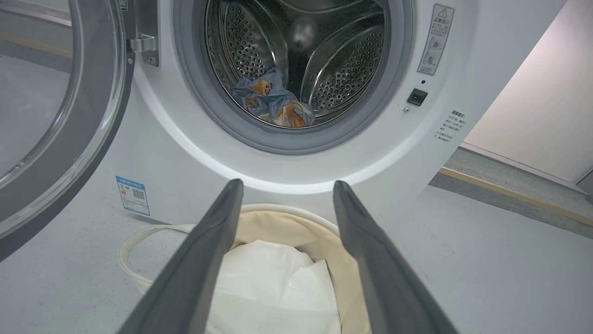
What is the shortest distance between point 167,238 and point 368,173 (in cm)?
52.0

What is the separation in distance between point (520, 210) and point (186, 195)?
1.657 metres

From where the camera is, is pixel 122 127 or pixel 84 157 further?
pixel 122 127

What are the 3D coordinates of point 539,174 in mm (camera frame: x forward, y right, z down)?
(1435, 1617, 80)

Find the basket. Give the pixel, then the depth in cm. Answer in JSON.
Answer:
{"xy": [278, 227], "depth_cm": 49.0}

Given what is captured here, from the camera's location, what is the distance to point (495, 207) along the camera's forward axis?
1.162 meters

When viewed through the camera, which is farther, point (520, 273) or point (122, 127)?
point (520, 273)

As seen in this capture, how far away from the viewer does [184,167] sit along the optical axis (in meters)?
0.454

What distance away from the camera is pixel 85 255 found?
49.5 cm

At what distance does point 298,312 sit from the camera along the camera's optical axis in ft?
1.356

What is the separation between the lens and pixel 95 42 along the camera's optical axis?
224mm

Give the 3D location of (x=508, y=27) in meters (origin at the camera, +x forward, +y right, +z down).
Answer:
(0.258, 0.256, -0.162)

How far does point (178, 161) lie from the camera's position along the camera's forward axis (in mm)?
446

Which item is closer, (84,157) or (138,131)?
(84,157)

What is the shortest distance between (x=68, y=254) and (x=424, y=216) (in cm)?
114.9

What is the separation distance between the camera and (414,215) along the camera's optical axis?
929mm

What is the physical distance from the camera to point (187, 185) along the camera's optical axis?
18.97 inches

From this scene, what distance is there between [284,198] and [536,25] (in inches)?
17.59
